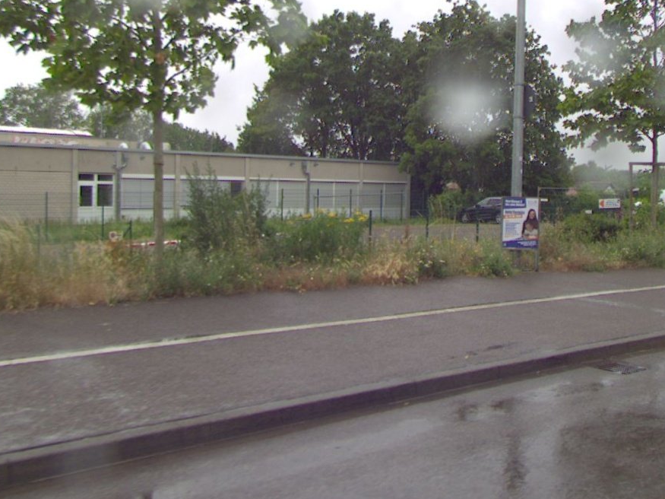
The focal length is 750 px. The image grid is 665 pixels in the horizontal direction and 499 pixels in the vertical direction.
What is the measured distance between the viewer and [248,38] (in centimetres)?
999

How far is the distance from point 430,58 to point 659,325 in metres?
46.5

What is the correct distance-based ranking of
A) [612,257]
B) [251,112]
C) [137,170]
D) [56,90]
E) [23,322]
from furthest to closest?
[251,112]
[137,170]
[612,257]
[56,90]
[23,322]

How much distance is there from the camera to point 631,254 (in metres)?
14.4

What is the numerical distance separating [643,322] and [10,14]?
819cm

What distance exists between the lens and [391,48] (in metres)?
60.2

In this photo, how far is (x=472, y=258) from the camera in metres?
12.6

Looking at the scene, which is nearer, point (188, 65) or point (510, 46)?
point (188, 65)

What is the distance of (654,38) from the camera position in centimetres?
1784

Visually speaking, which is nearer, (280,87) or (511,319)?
(511,319)

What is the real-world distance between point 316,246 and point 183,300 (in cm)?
316

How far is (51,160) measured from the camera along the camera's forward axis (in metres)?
38.5

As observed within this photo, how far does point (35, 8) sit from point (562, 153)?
4810 cm

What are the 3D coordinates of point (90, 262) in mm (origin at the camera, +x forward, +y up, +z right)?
(8559, -130, -2720)

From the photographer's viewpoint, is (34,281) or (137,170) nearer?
(34,281)

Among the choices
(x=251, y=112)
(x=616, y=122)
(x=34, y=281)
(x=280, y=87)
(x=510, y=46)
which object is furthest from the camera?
(x=251, y=112)

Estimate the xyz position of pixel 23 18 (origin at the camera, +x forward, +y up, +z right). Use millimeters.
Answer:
(9190, 2732, -3791)

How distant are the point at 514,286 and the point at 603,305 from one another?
157 centimetres

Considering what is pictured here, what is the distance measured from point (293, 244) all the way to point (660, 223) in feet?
34.3

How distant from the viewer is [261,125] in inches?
2589

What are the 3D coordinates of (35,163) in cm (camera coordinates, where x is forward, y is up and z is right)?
(3797, 419, -1490)

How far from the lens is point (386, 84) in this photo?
2442 inches

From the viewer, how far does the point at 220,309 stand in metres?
8.32
